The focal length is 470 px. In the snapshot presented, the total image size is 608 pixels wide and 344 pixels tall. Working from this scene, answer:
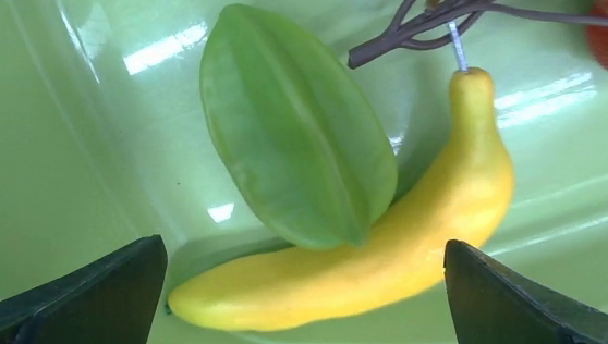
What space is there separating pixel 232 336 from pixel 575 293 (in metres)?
0.159

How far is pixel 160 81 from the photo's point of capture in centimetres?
19.4

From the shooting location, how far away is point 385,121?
0.199 meters

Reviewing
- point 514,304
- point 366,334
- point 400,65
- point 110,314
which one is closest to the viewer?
point 514,304

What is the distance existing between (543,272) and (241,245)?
143 millimetres

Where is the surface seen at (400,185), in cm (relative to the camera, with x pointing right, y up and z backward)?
(4.3, -0.6, -20.8)

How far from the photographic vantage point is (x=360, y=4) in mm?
180

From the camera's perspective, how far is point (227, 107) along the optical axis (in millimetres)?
153

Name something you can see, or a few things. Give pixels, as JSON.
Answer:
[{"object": "small yellow plastic banana", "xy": [369, 255]}]

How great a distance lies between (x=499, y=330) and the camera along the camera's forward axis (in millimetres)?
100

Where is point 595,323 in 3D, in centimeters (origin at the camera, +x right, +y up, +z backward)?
(5.2, -2.7, -8.0)

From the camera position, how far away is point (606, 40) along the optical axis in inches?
6.23

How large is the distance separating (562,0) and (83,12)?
0.602ft

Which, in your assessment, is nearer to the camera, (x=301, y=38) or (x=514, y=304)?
(x=514, y=304)

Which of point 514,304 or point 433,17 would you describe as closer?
point 514,304

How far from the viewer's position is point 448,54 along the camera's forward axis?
18.6cm

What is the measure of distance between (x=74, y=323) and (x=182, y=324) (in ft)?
0.393

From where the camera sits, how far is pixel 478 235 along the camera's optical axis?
0.174 meters
